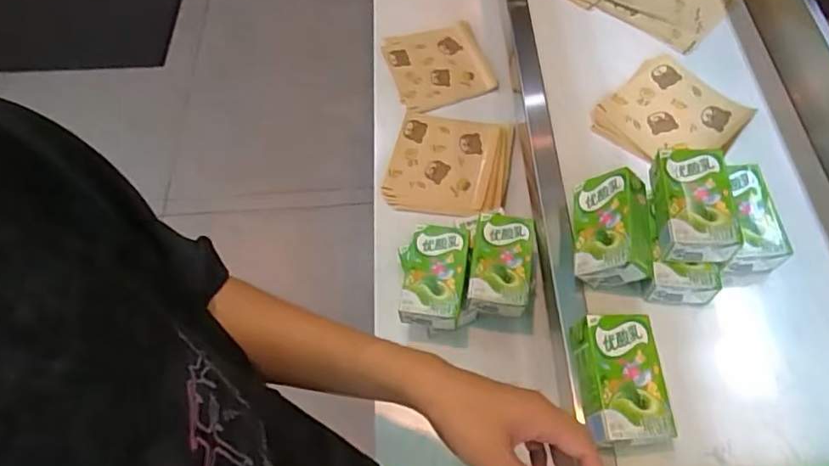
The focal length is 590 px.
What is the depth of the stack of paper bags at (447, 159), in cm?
81.2
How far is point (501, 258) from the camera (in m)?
0.649
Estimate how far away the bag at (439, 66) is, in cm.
91.0
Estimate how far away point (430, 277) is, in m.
0.638
